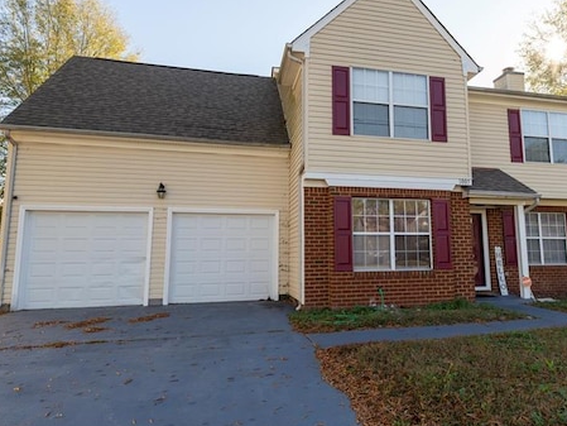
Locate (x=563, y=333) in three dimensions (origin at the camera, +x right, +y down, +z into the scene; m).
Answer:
(4.47, 1.91, 5.58)

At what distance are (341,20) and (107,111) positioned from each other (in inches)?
242

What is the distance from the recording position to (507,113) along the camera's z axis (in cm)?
1003

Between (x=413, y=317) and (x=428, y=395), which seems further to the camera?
(x=413, y=317)

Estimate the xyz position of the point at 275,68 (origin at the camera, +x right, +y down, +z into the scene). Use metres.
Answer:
(-0.20, -4.79, 12.29)

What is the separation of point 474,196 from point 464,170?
83 cm

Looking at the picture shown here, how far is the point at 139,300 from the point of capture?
9050 millimetres

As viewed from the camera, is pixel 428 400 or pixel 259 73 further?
pixel 259 73

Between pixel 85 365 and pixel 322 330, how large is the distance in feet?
11.1

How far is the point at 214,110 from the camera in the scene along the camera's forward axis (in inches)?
414

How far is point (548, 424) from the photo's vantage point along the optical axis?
2.73 meters

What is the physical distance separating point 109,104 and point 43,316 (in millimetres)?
5288

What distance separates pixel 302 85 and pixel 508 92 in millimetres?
6067

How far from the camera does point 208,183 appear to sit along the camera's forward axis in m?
9.48

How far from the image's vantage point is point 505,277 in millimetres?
9714

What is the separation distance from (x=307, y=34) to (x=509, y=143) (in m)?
6.52

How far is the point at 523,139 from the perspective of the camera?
10.1 metres

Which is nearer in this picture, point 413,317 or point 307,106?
point 413,317

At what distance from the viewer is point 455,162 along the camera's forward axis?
8.40 meters

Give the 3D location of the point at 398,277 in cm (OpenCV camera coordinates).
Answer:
(254, 140, 798)

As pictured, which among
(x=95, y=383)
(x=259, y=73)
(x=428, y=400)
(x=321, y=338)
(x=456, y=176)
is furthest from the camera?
(x=259, y=73)

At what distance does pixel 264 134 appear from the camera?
9.92m

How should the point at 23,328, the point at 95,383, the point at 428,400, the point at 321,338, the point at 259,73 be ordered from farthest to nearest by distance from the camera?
the point at 259,73, the point at 23,328, the point at 321,338, the point at 95,383, the point at 428,400
